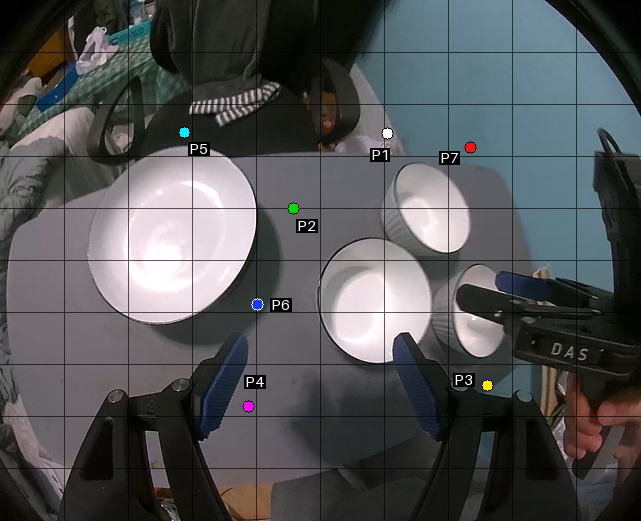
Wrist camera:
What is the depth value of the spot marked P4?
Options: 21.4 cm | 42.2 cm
21.4 cm
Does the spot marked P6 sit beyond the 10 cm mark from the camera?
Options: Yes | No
Yes
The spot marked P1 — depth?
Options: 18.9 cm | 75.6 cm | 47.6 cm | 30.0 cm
75.6 cm
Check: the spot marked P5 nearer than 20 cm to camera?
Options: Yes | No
No
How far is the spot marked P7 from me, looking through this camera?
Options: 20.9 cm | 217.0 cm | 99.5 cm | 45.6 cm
45.6 cm
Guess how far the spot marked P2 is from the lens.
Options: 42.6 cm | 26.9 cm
26.9 cm
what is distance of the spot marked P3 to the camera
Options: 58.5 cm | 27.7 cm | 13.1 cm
27.7 cm
